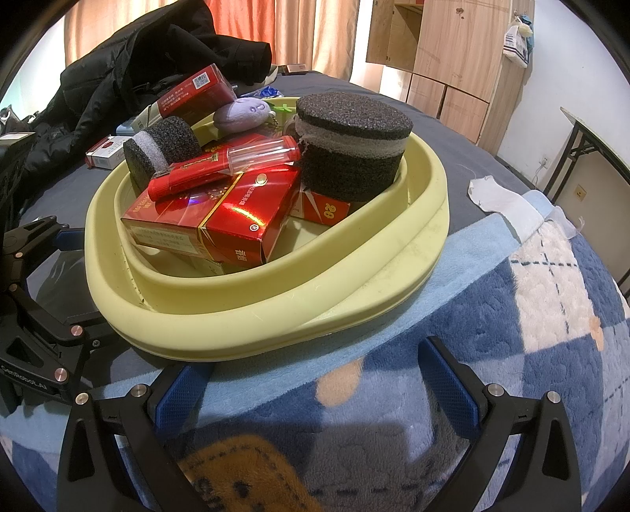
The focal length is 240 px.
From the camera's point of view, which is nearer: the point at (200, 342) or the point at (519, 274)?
the point at (200, 342)
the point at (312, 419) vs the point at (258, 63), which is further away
the point at (258, 63)
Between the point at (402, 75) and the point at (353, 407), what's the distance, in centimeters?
209.4 cm
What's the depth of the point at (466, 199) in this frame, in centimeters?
19.0 cm
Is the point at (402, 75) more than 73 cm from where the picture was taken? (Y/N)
Y
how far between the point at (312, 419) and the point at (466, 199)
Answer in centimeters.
21.2 cm
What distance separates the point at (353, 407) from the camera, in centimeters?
9.5 cm
